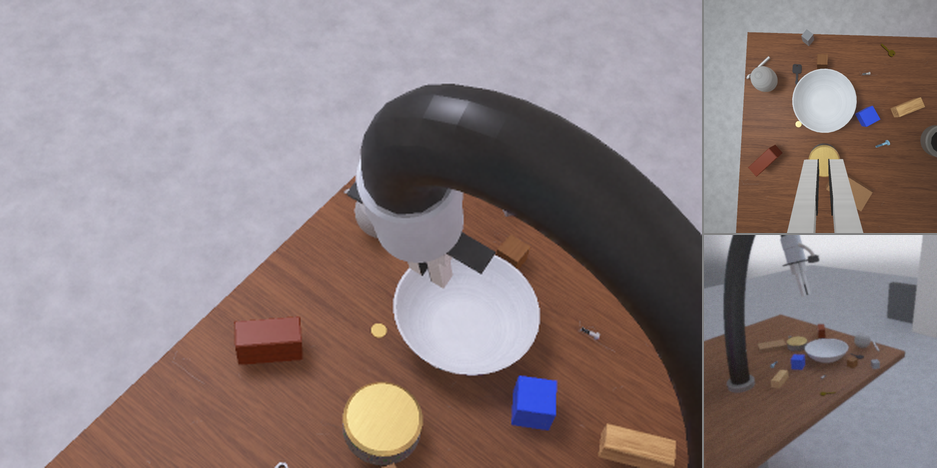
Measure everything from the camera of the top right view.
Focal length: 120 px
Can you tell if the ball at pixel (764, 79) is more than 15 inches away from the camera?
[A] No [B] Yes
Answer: [A]
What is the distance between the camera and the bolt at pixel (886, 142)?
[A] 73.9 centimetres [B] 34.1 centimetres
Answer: [B]
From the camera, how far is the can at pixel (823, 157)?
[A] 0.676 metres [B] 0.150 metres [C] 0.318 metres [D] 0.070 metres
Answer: [C]
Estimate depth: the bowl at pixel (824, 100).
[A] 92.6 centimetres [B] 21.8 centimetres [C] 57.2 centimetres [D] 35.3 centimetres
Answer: [D]
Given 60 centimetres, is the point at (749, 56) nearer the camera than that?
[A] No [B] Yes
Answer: [B]
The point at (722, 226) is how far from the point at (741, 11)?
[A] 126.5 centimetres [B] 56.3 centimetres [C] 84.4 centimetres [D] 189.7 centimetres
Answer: [D]
